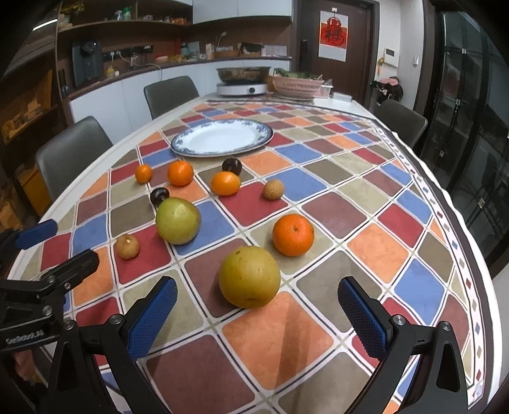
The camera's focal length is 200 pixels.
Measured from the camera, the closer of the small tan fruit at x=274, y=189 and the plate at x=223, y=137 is the small tan fruit.
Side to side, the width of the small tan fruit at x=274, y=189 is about 26 millimetres.
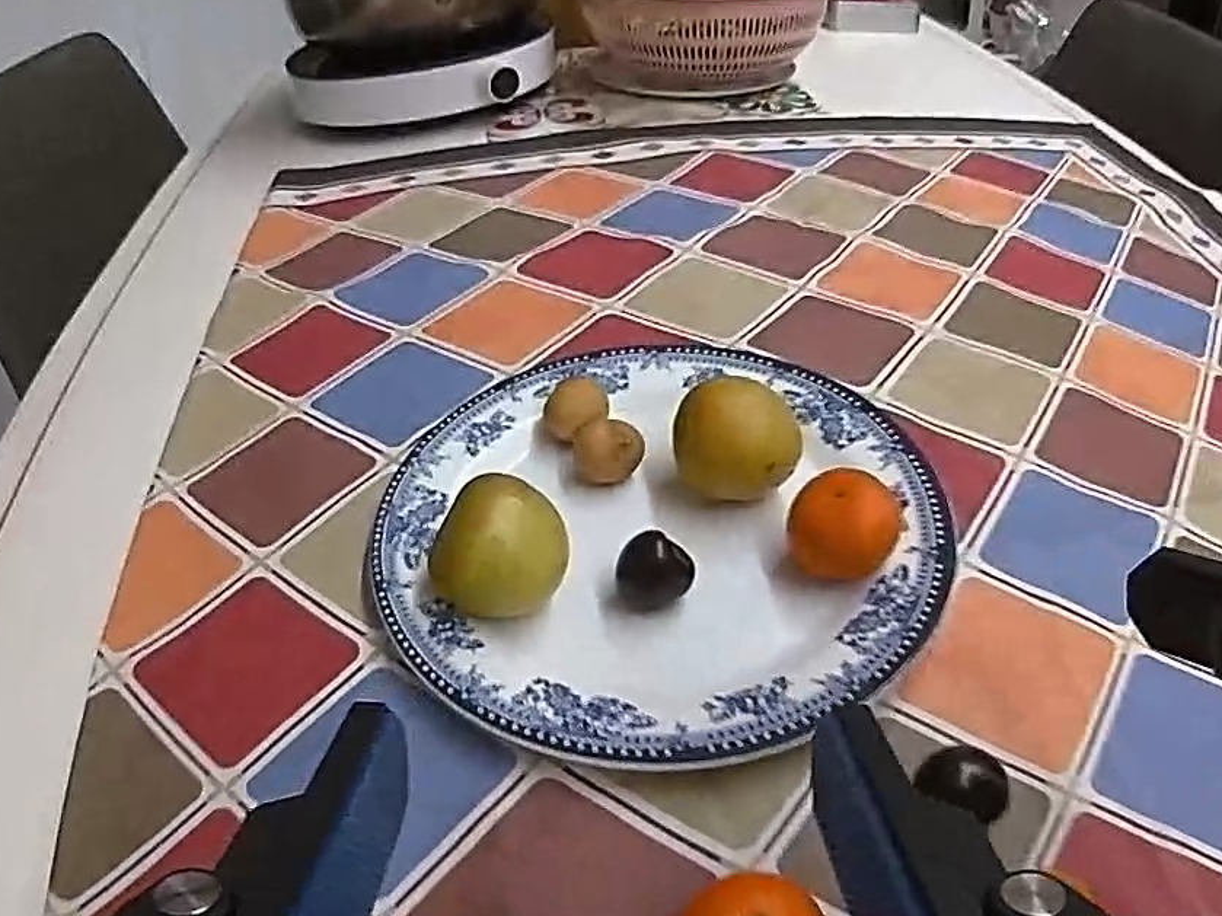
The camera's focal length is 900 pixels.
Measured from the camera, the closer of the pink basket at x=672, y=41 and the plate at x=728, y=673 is the plate.
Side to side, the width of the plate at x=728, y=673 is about 216 millimetres.
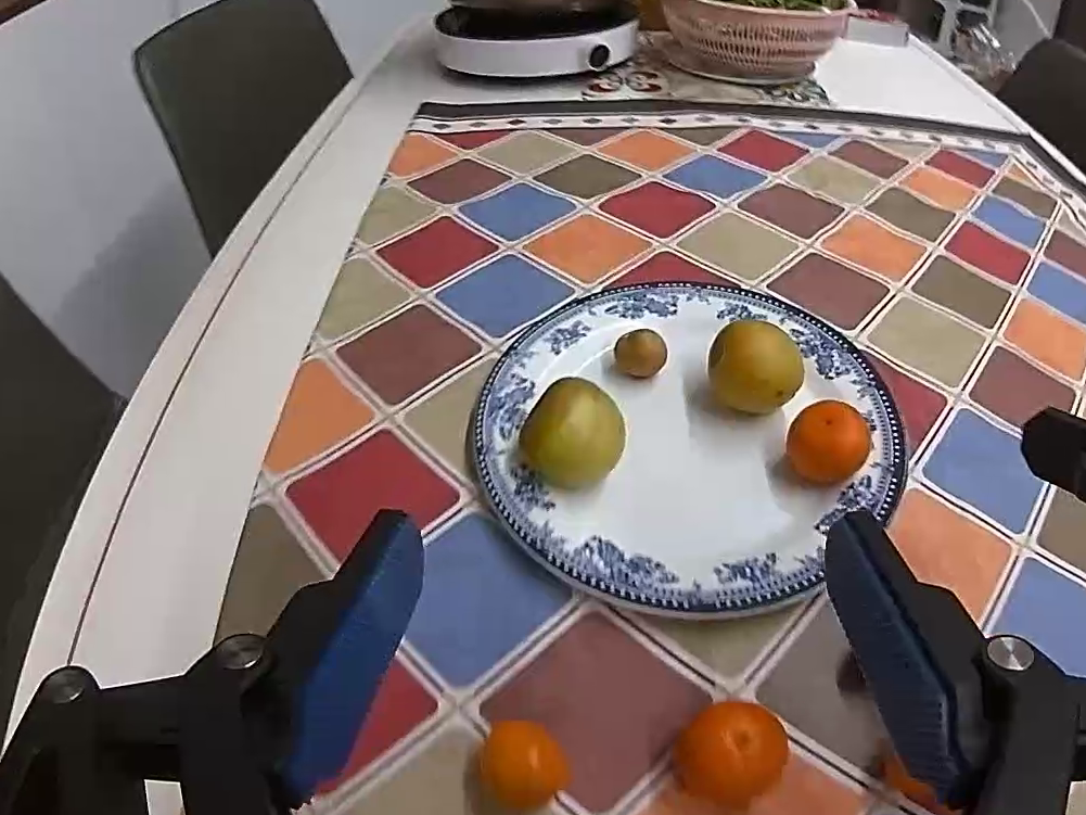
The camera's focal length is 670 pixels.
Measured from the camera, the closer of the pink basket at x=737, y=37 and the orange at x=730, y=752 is the orange.
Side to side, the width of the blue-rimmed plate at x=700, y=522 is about 217 millimetres.
